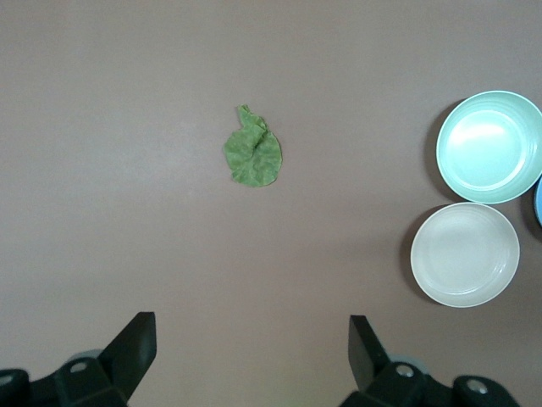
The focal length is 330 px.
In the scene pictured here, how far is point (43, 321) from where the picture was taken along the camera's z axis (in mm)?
657

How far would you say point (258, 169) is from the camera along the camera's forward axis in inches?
24.06

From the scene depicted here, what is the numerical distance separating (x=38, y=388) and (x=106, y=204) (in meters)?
0.58

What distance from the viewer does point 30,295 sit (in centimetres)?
65.1

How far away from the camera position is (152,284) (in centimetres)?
64.3

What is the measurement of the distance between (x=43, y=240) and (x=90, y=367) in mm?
658

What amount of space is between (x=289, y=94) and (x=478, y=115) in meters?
0.34

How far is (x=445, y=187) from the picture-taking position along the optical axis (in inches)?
24.08

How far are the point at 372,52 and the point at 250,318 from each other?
0.55 m

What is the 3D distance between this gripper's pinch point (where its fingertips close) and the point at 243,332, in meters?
0.52

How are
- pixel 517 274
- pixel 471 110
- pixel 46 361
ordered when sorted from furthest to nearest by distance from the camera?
pixel 46 361, pixel 517 274, pixel 471 110

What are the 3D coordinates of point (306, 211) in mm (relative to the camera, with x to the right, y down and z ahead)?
(63, 8, 622)

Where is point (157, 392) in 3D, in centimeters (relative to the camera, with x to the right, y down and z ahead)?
(-23.8, 37.9, 66.8)

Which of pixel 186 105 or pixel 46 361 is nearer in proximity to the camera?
pixel 186 105

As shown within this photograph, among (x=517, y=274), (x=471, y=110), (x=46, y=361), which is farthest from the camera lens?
(x=46, y=361)

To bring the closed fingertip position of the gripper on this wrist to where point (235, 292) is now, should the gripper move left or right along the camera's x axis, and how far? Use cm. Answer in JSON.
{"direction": "left", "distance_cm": 6.5}

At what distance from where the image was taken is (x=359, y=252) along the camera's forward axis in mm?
628

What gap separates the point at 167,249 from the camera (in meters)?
0.64

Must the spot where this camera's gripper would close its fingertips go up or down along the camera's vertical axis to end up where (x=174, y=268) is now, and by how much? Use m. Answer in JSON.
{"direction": "down", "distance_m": 0.057}

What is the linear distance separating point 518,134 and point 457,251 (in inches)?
9.34

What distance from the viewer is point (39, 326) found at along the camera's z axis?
2.159 ft

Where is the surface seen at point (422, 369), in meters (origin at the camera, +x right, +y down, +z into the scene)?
(0.297, 0.324, 0.651)

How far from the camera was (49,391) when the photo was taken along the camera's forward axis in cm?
10.4

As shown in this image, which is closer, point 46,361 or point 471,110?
point 471,110

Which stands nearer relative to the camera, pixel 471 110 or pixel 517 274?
pixel 471 110

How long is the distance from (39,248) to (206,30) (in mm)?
528

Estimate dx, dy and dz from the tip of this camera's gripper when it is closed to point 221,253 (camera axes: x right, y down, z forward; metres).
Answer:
(-0.090, 0.028, 0.469)
